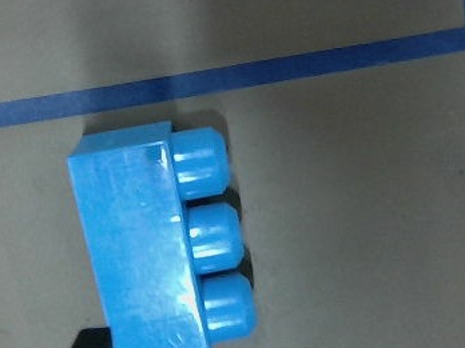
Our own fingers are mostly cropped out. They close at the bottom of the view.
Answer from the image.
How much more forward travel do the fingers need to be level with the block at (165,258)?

6.9 cm

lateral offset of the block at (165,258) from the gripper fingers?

Left: 4.6 cm

